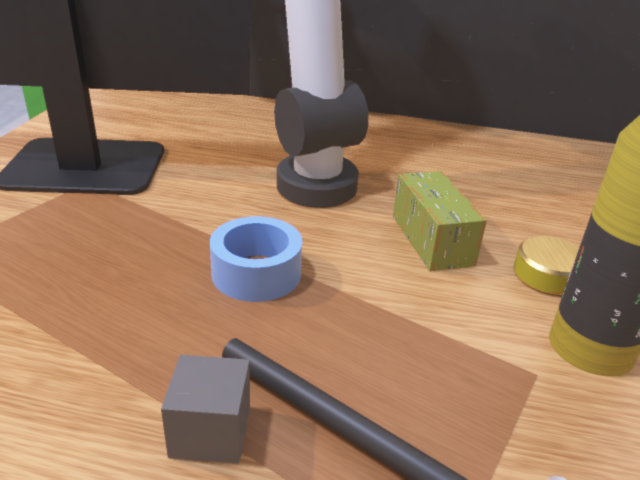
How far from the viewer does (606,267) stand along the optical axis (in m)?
0.548

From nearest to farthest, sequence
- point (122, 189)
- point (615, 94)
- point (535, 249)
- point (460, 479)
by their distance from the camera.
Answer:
point (460, 479) < point (535, 249) < point (122, 189) < point (615, 94)

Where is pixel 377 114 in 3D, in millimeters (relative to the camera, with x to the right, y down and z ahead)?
(113, -247, 1172)

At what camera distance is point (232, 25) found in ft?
2.650

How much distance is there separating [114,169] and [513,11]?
719 mm

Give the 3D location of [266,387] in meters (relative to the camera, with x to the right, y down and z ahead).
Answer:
(-0.050, 0.138, 0.555)

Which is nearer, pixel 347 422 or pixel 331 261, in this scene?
pixel 347 422

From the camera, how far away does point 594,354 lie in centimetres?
59.3

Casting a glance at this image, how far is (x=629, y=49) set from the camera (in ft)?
3.351

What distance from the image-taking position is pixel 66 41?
78.8cm

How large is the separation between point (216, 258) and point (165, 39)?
0.347 meters

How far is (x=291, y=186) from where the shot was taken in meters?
0.847

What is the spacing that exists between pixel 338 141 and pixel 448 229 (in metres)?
0.212

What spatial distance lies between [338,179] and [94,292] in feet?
1.205

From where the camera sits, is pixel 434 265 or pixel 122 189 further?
pixel 122 189

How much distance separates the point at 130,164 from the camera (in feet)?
3.007

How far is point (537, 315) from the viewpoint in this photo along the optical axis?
2.224 feet
